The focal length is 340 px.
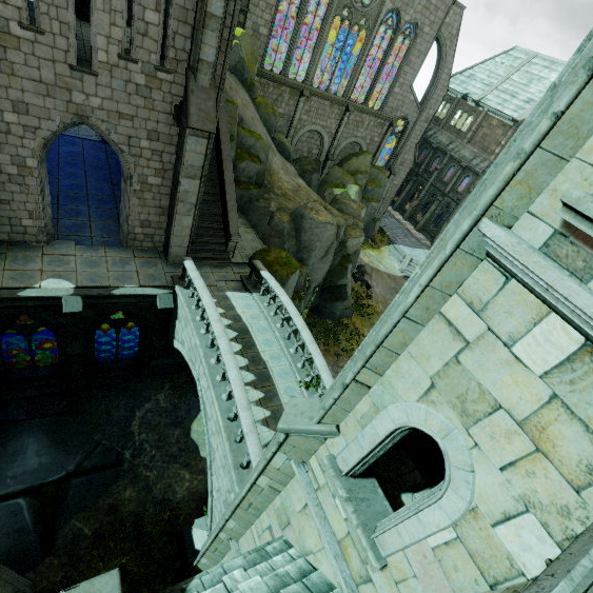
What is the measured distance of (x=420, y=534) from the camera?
375 cm

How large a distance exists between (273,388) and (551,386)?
380 inches

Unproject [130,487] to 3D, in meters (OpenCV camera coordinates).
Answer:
(-6.94, 7.97, 13.65)

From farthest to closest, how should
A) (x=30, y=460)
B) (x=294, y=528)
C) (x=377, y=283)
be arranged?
(x=377, y=283), (x=30, y=460), (x=294, y=528)

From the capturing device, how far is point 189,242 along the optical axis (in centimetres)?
1474

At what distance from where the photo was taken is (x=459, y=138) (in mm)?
41189

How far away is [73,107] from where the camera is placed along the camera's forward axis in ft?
35.5

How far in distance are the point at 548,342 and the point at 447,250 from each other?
112cm

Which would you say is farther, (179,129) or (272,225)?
(272,225)

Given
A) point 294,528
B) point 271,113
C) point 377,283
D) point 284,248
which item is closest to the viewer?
point 294,528

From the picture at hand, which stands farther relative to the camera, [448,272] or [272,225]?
[272,225]

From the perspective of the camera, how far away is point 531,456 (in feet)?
9.30

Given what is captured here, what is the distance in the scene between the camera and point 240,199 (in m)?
20.5

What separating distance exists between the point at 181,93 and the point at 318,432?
12.1m

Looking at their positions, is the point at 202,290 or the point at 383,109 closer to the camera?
the point at 202,290

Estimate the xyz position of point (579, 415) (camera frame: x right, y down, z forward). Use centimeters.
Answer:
(215, 91, 256)

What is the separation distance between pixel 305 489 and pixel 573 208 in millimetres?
5214

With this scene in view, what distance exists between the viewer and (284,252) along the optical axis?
1780cm

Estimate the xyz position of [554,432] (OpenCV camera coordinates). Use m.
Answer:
(2.07, 1.10, 2.70)

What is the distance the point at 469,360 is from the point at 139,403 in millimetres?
16257

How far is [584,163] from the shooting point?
2543mm

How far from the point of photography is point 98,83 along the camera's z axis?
10676mm

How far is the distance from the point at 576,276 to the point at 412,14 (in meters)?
35.2
